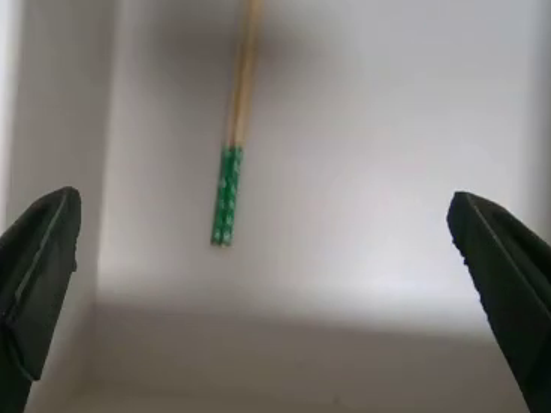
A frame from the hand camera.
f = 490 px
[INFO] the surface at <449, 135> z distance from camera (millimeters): 345
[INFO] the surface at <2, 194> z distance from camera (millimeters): 218
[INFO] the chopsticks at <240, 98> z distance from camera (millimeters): 340
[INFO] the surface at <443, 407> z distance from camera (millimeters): 353
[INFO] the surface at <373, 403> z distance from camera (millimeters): 355
